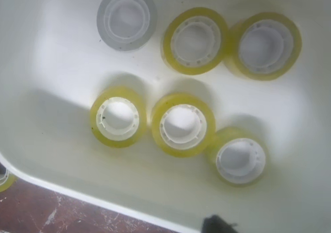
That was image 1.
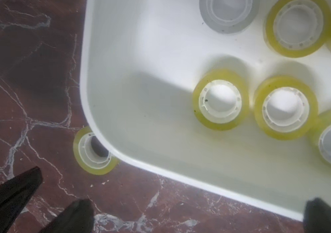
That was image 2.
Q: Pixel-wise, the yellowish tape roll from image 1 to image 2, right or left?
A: Right
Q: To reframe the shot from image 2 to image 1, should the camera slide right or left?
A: Right
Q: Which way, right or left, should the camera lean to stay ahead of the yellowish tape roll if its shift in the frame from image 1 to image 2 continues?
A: Right
